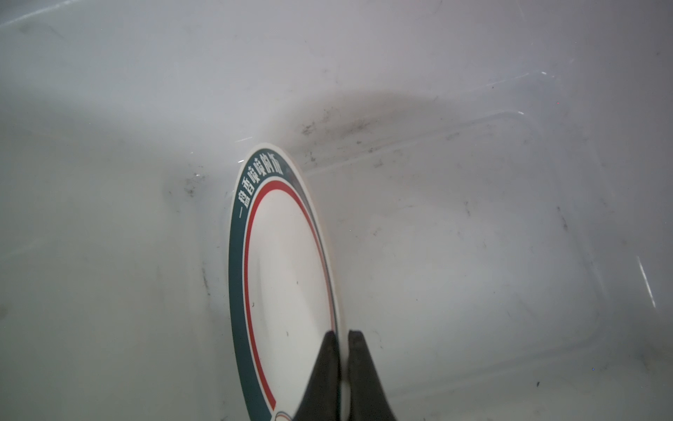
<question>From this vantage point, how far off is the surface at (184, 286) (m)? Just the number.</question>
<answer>0.222</answer>
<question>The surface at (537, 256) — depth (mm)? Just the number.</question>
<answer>199</answer>
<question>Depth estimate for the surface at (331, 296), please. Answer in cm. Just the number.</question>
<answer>9.5</answer>
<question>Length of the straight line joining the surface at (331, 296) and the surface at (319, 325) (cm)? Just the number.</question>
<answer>2.5</answer>
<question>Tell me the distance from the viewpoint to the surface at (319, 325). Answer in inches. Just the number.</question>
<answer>4.4</answer>
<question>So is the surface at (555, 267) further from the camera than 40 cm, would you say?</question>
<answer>no</answer>
